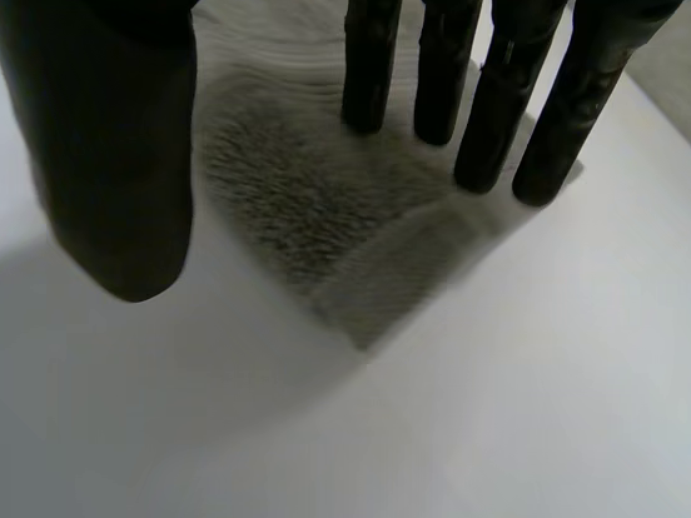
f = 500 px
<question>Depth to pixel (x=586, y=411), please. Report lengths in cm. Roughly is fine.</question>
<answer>About 30 cm from the camera.</answer>
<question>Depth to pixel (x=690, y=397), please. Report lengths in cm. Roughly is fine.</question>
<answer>About 34 cm from the camera.</answer>
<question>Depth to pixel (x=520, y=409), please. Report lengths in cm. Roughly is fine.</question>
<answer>About 28 cm from the camera.</answer>
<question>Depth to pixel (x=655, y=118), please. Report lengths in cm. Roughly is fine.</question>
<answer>About 50 cm from the camera.</answer>
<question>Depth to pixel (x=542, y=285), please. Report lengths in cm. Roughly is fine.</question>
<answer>About 32 cm from the camera.</answer>
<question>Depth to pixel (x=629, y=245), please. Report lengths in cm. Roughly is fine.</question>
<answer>About 37 cm from the camera.</answer>
